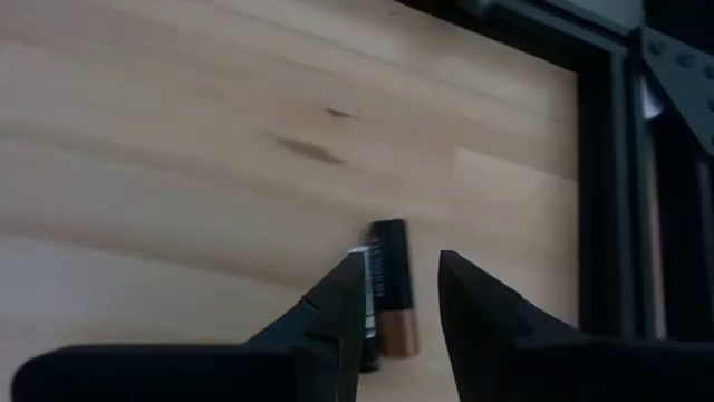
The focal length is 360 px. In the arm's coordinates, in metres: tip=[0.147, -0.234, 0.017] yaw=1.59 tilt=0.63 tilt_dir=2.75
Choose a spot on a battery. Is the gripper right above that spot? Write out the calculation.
Battery: pixel (389, 287)
Where the gripper would land: (372, 267)
Offset right in the picture ≈ 0.007 m
Offset up in the picture ≈ -0.007 m
Picture right, in the arm's axes = (cos(yaw), sin(yaw)) = (cos(1.59), sin(1.59)) = (-0.019, 1.000)
Picture up, in the arm's axes = (-sin(yaw), cos(yaw)) = (-1.000, -0.019)
Move = offset right × picture right + offset up × picture up = 0.007 × (-0.019, 1.000) + (-0.007) × (-1.000, -0.019) = (0.007, 0.007) m
New position = tip + move = (0.147, -0.234) + (0.007, 0.007) = (0.154, -0.227) m
Length of the move = √(0.007² + 0.007²) = 0.010 m
Lined up (within 0.02 m)? 0.010 < 0.02, so yes
